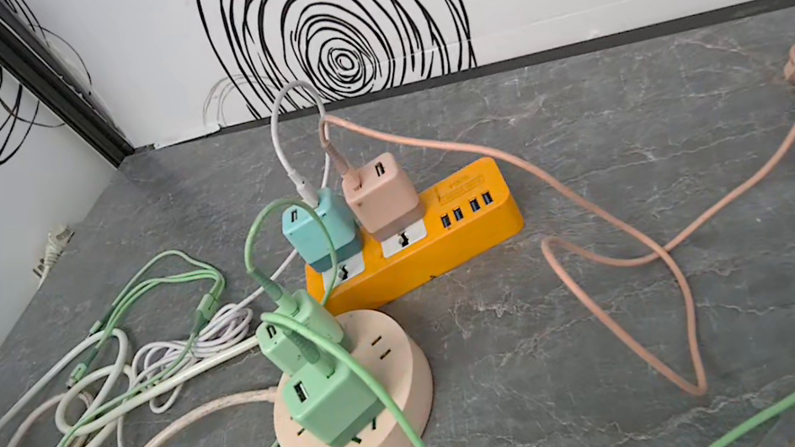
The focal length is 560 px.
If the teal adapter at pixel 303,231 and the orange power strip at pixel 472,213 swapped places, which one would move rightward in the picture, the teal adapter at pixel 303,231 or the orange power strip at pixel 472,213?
the teal adapter
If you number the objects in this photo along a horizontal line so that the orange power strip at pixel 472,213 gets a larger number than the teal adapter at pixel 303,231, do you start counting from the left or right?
left
